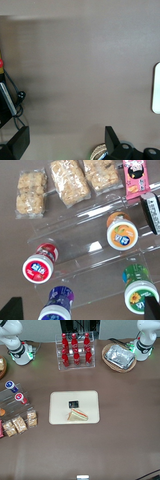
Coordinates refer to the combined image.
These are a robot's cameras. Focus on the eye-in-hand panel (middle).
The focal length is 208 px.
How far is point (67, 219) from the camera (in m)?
0.532
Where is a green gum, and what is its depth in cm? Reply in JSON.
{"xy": [140, 290], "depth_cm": 32.8}
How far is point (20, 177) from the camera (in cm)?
48.8
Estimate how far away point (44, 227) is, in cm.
54.0
